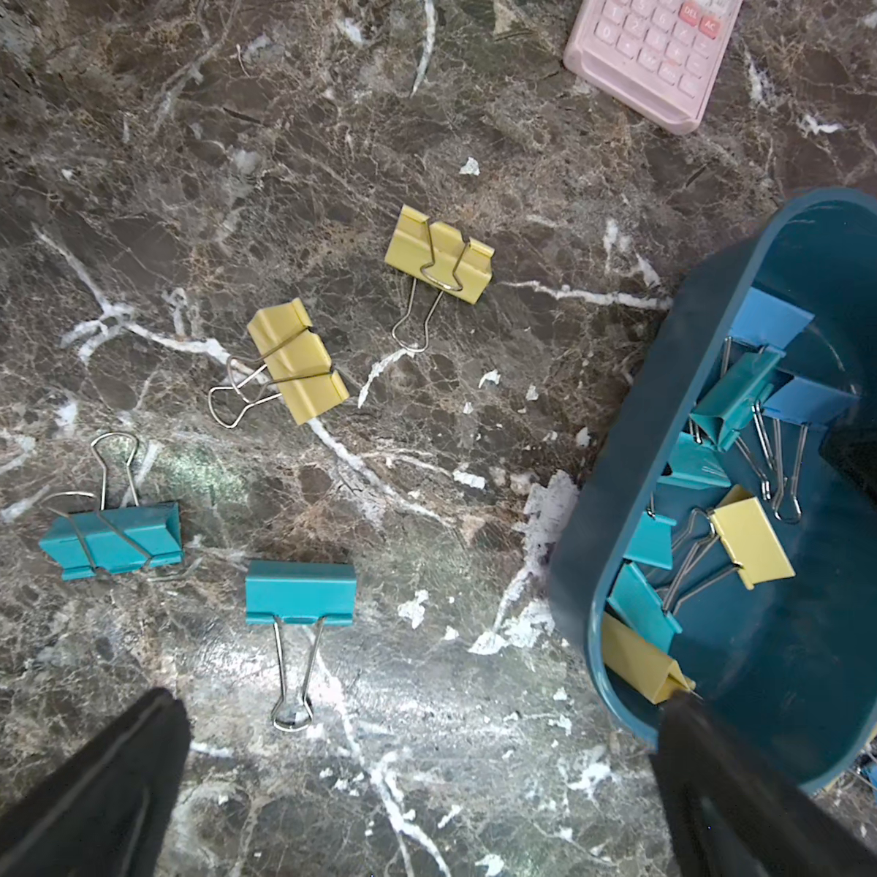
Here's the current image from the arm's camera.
With respect to the fingers, the teal clip at (119, 540) is located on the left.
In the end effector's own frame, reaching the calculator at (645, 50) takes a move of 12 centimetres right, 14 centimetres up and 24 centimetres forward.
Measured from the fingertips, the yellow clip at (635, 659) is 18 centimetres away.
Along the gripper's pointing direction, the dark teal storage box at (791, 652) lies ahead of the fingertips by 12 centimetres.
